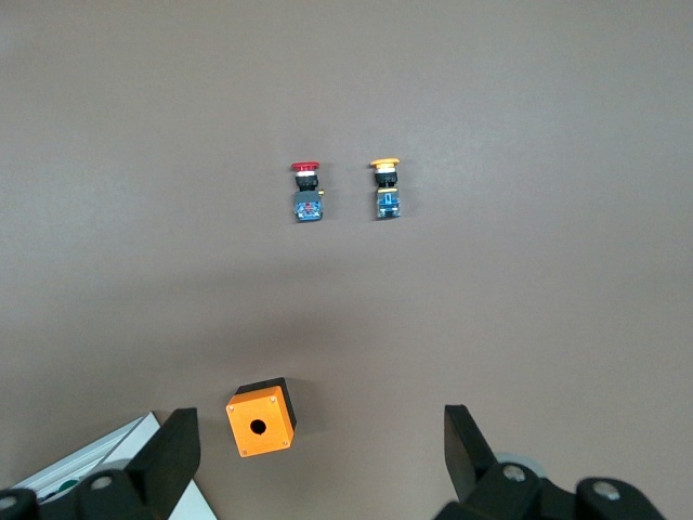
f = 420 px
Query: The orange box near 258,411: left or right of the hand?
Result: left
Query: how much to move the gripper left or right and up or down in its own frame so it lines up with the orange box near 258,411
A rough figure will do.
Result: left by 4 inches, down by 7 inches
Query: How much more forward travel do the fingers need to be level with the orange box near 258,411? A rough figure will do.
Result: 15 inches
